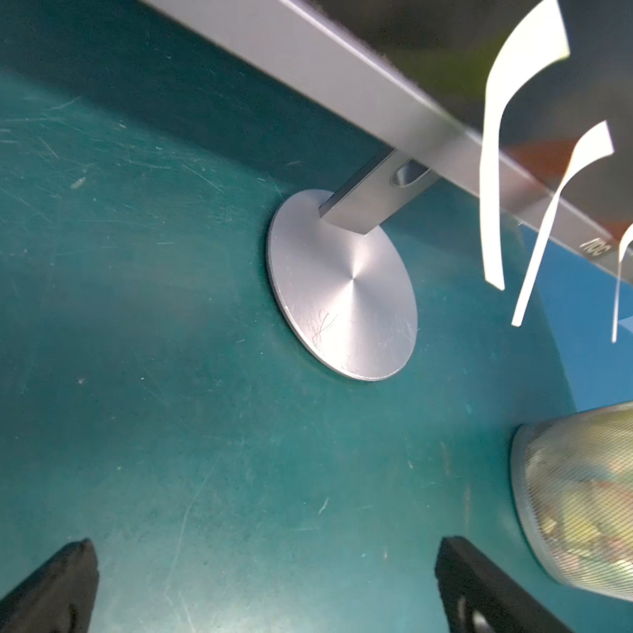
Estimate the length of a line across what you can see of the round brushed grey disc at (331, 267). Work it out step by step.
Actual span ≈ 18.6 cm
Opposite edges: (292, 196), (390, 375)
Apparent span = √((390 - 292)² + (375 - 196)²) = 204 px
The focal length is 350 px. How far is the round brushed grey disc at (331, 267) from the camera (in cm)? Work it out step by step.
Distance = focal length · actual span / apparent span = 350 · 18.6 / 204 = 31.9 cm
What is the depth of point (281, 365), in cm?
29.1
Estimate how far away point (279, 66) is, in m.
0.098
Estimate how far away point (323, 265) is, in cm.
33.5
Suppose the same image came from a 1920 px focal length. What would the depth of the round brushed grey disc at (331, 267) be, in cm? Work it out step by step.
Distance = focal length · actual span / apparent span = 1920 · 18.6 / 204 = 175.1 cm
